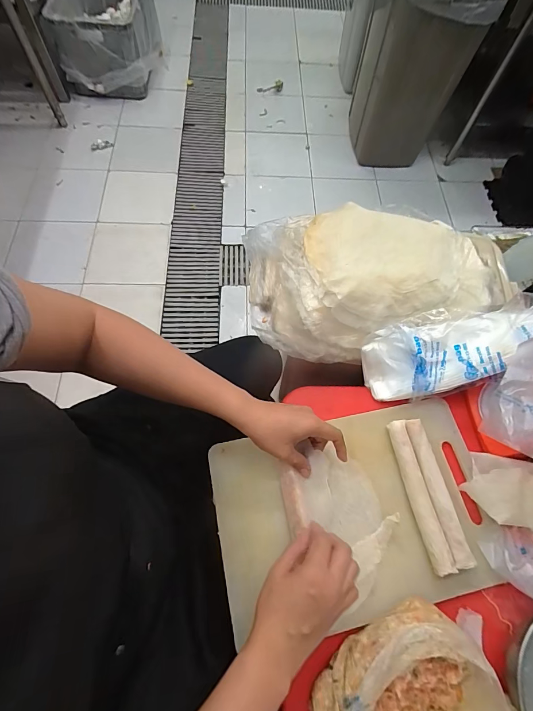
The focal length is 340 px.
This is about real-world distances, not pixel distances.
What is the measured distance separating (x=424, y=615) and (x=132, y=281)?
1.293m

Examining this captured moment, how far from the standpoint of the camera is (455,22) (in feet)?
3.617

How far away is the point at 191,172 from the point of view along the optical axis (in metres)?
1.648

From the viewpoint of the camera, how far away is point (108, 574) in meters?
0.316

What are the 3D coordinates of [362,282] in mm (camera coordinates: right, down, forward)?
(153, -116, 544)

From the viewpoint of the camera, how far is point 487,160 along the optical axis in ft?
5.442

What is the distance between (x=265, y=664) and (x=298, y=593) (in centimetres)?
6.6

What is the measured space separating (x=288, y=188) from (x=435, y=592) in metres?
1.673

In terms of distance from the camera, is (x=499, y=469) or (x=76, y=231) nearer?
(x=499, y=469)

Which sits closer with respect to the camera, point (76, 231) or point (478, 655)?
point (478, 655)

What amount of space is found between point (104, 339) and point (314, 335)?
32.5 centimetres

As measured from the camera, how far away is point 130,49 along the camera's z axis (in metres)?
1.659

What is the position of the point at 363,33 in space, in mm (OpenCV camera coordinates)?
(444, -1480, 1572)

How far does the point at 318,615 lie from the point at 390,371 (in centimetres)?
34.9

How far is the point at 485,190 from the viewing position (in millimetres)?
1654

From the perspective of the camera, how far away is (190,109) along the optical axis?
1.833m

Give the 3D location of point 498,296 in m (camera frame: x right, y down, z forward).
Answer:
(0.401, -0.103, 0.591)

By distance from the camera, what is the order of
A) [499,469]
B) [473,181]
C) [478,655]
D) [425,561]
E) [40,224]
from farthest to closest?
[473,181]
[40,224]
[499,469]
[425,561]
[478,655]

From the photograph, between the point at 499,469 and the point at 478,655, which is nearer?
the point at 478,655

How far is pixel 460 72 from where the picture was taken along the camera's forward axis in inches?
49.85

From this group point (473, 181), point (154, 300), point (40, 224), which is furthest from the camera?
point (473, 181)

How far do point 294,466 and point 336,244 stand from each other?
36.0 centimetres

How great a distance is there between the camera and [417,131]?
4.904 ft
